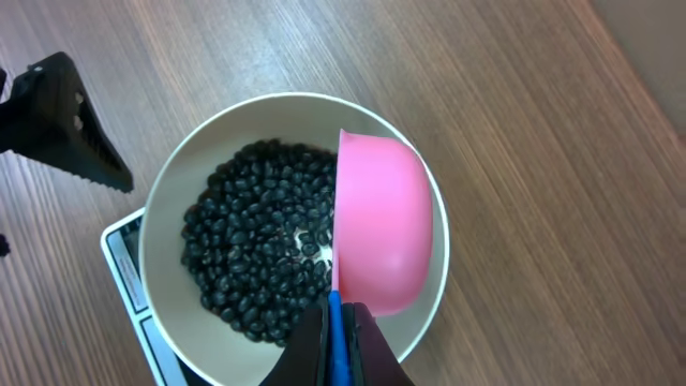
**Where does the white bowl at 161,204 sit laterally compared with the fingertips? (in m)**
0.103 meters to the left

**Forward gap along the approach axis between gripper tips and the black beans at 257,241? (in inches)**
5.0 inches

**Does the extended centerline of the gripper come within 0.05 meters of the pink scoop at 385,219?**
yes

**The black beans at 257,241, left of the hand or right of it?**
left

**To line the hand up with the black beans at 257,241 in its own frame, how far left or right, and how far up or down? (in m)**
0.056 meters to the left, 0.057 meters down

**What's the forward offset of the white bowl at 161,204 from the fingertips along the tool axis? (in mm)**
105 millimeters

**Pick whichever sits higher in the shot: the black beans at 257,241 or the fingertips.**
the black beans at 257,241

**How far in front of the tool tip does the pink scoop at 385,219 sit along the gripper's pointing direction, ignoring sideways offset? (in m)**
0.035 meters

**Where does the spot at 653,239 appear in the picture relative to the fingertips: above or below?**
above

